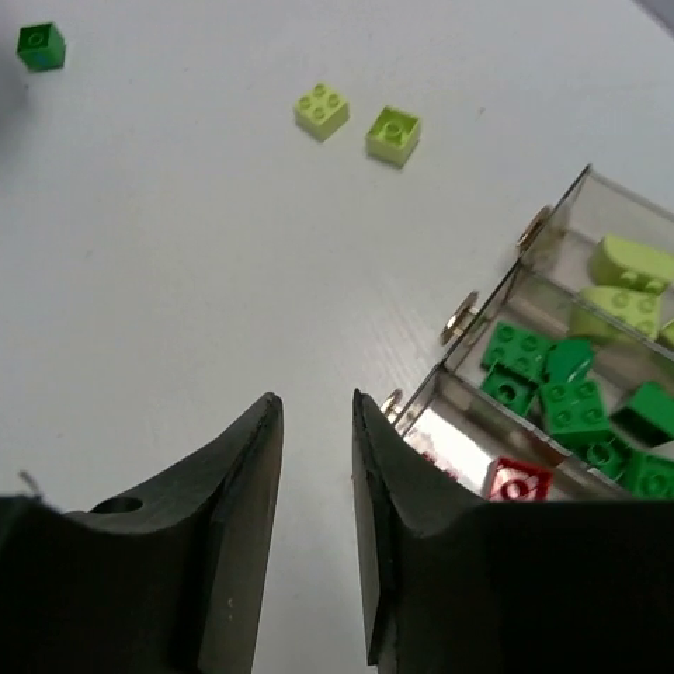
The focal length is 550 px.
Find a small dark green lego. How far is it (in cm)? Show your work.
Position in the image: (41, 45)
Edge pixels: (17, 51), (65, 44)
Size in the image = sqrt((65 - 17)**2 + (51 - 44)**2) = 49 px
Actual size ~ 4.2 cm
Distance from the camera = focal length * actual size / size in the image = 550 * 4.2 / 49 = 47.1 cm
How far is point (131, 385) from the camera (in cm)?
39.1
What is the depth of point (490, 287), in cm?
38.5
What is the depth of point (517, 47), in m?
0.453
